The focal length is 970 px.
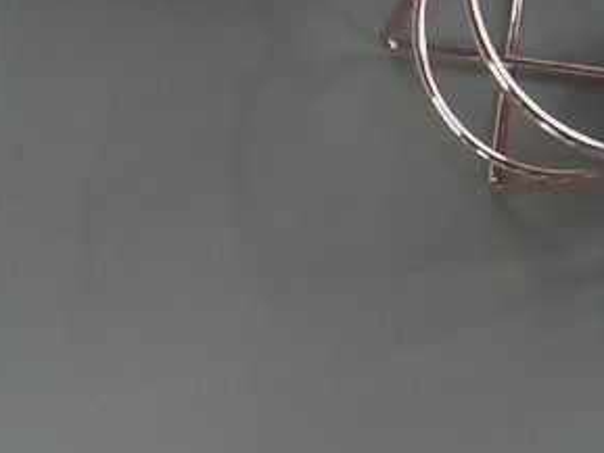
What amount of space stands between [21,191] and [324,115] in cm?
10.5

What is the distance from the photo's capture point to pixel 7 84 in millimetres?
324

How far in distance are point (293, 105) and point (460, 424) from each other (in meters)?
0.123

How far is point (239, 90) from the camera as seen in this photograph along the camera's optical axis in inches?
12.96

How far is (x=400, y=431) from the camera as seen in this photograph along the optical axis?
1.082 feet

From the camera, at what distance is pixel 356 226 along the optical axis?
1.085 feet

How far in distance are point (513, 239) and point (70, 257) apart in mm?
150

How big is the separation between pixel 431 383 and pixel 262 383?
58 mm

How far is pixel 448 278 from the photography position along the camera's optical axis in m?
0.332

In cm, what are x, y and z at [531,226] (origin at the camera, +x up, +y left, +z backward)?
(0.0, -7.8, -33.4)

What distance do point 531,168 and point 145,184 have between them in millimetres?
130

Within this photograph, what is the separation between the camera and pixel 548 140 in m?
0.336

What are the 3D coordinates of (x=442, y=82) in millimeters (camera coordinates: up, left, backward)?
(49, -47, -333)

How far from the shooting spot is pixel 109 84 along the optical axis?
32.6 cm

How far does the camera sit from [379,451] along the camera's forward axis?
0.329 meters

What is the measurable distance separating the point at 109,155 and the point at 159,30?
1.79 inches

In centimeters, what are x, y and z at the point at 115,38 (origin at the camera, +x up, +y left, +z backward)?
(6.3, 6.2, -32.7)

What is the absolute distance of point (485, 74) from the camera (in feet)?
1.098
